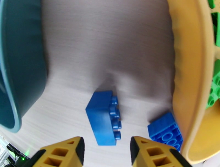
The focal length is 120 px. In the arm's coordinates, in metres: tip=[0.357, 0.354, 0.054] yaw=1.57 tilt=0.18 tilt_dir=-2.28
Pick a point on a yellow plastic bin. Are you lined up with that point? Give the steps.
Yellow plastic bin: at (187, 82)
Spot straight below the gripper: (112, 135)
Gap right in the picture ≈ 0.049 m
Gap up in the picture ≈ 0.056 m
Picture right, in the arm's axes = (cos(yaw), sin(yaw)) = (cos(1.57), sin(1.57)) = (0.001, 1.000)
Picture up, in the arm's axes = (-sin(yaw), cos(yaw)) = (-1.000, 0.001)
Move = gap right × picture right + gap up × picture up = 0.049 × (0.001, 1.000) + 0.056 × (-1.000, 0.001) = (-0.056, 0.049) m
Goal = tip + move = (0.357, 0.354) + (-0.056, 0.049) = (0.301, 0.403) m
Length of the move = √((-0.056)² + 0.049²) = 0.074 m
Lined up (within 0.02 m)? 0.074 ≥ 0.02, so no
